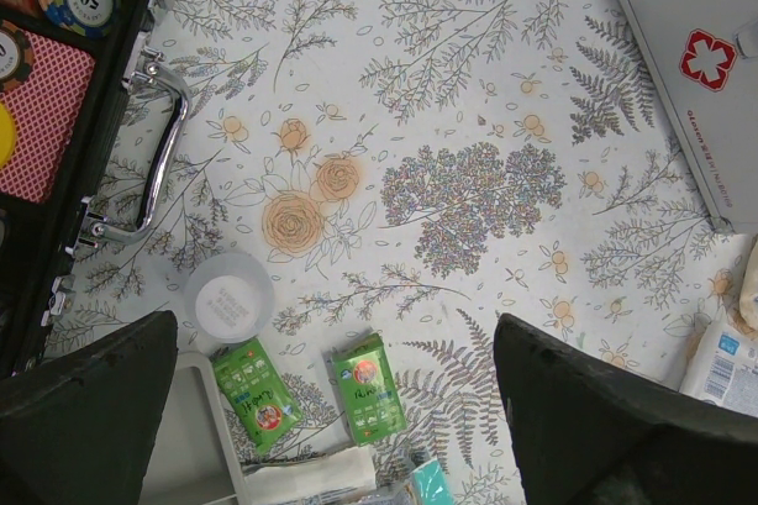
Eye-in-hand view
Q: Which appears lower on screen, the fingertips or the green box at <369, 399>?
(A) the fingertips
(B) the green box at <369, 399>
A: B
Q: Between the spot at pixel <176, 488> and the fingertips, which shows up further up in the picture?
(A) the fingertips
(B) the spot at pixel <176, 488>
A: A
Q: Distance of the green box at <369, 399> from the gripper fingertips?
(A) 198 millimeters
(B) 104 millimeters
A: A
